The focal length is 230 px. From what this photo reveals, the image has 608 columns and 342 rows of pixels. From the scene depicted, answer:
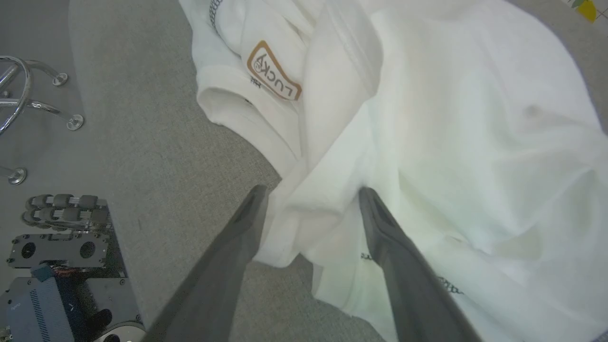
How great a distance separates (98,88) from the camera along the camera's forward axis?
0.184 m

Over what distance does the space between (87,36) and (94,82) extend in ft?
0.174

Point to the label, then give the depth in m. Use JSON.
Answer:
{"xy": [274, 71], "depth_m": 0.166}

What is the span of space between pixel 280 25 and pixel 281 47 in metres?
0.017

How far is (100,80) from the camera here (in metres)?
0.184

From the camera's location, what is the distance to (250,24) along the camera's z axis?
0.538ft

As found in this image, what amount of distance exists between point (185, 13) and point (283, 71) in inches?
4.23

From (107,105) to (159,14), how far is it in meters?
0.089

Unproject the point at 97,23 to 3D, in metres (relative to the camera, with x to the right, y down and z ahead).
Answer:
(-0.185, -0.131, 0.199)

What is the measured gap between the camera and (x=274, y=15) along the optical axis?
0.539 feet

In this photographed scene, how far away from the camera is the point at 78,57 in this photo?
19.3 cm

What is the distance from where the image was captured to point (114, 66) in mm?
185

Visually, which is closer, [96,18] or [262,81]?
[262,81]

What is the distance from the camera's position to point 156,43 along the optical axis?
7.38 inches

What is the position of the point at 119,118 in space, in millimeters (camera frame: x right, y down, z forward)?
(-144, -40, 179)

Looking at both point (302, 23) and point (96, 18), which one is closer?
point (302, 23)

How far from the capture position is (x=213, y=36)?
0.582 feet
